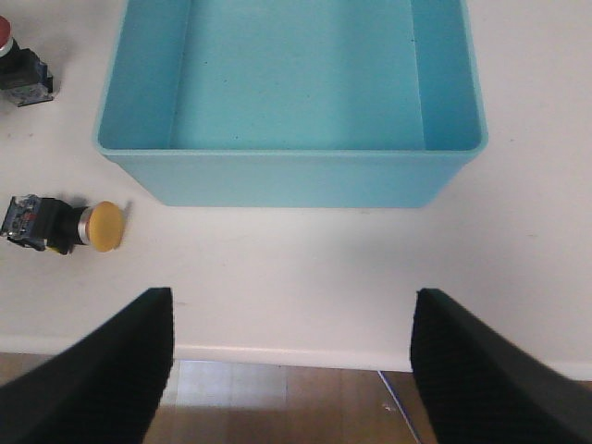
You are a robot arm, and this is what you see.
Not the pixel distance, the real one: how far is the spot at pixel (277, 336) from the spot at pixel (216, 51)?
A. 6 inches
B. 11 inches
C. 19 inches
B

Report the depth value at the spot at pixel (552, 51).
A. 17 inches
B. 27 inches
A

Of the spot at pixel (388, 101) and the spot at pixel (277, 336), which lies nearer to the camera?
A. the spot at pixel (388, 101)
B. the spot at pixel (277, 336)
B

How far does the camera sit from the spot at pixel (485, 277)?
A. 14 inches
B. 29 inches
A

